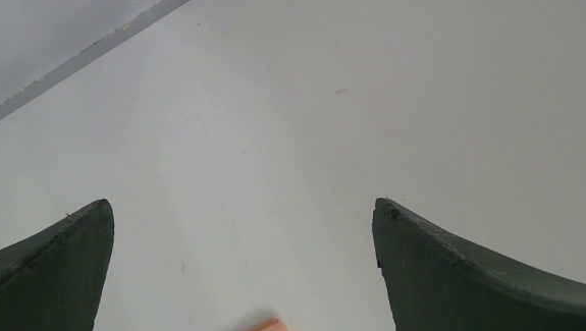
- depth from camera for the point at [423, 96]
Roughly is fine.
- 40 centimeters
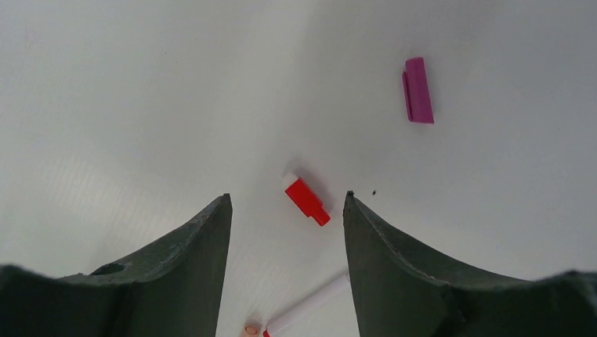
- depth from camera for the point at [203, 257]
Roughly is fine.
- 10 centimeters
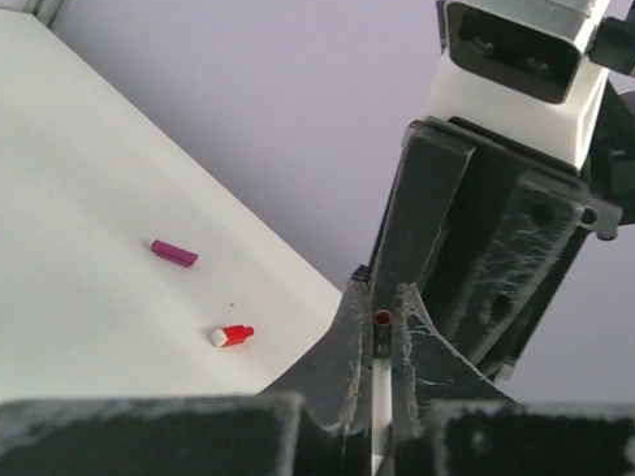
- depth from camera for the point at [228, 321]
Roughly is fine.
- 51 centimeters
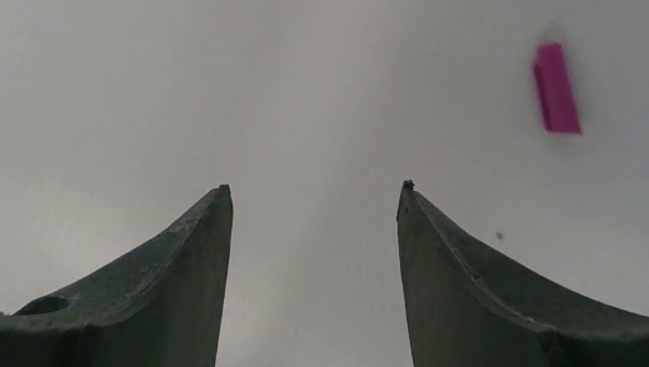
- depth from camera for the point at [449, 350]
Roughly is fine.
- 9 centimeters
